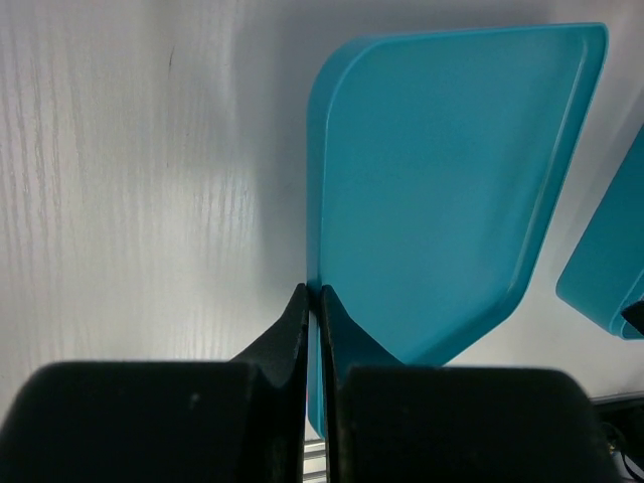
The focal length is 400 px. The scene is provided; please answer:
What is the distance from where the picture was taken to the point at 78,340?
0.728 feet

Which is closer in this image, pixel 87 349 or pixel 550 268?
pixel 87 349

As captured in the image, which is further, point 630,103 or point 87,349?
point 630,103

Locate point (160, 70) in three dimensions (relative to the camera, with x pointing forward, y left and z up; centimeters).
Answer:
(17.4, 7.2, 7.7)

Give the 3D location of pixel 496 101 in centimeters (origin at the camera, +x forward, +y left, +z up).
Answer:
(18.7, -8.3, 6.8)

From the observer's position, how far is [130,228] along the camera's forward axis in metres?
0.202

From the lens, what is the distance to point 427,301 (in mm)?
222

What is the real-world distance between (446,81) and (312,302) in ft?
0.345

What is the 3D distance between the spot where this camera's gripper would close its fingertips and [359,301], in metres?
0.039

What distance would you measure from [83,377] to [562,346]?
0.457 metres

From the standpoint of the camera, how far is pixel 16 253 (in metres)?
0.190

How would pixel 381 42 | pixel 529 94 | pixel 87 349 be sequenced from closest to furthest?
pixel 381 42, pixel 529 94, pixel 87 349

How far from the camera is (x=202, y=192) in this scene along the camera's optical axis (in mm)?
205

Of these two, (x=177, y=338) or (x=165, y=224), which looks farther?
(x=177, y=338)

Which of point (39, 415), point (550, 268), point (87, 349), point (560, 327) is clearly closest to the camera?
point (39, 415)

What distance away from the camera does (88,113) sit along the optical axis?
172mm

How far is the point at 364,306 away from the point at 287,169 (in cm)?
8.5

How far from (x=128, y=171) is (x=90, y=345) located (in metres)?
0.108

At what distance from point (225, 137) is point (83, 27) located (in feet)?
0.233

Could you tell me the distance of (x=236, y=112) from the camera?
0.192 metres

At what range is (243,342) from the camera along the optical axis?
0.260 metres

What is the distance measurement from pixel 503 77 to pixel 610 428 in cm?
52.1

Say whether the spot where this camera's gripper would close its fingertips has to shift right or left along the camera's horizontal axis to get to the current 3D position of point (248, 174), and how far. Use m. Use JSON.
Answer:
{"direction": "left", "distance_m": 0.036}

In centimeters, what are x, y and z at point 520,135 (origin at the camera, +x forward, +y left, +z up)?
(21.4, -10.8, 5.9)

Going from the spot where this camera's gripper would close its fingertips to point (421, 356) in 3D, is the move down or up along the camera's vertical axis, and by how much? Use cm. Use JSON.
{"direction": "down", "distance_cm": 5.2}

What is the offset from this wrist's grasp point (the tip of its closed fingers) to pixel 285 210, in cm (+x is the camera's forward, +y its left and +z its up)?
(7.6, 1.8, 3.7)

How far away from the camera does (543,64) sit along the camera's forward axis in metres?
0.199
